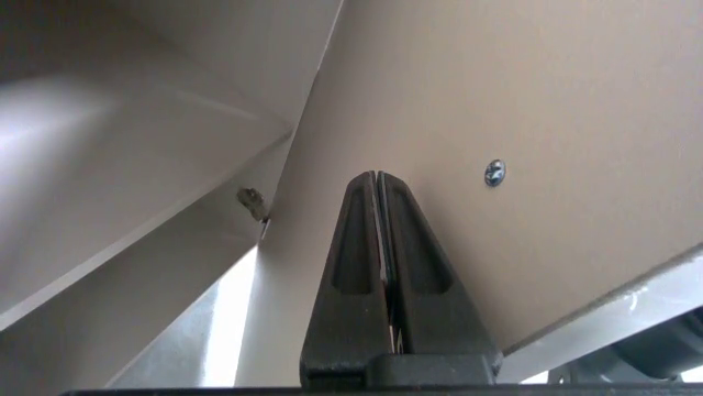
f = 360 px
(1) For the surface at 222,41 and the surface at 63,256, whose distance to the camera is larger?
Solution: The surface at 222,41
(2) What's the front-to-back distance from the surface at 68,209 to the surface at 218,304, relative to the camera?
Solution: Roughly 0.367 meters
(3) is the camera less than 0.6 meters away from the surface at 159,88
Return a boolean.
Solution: True
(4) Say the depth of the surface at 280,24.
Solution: Roughly 0.414 meters
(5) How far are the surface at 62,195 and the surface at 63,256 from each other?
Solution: Roughly 0.063 meters
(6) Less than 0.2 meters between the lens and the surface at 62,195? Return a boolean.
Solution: False
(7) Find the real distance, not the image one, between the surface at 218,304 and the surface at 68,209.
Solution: Roughly 0.410 meters
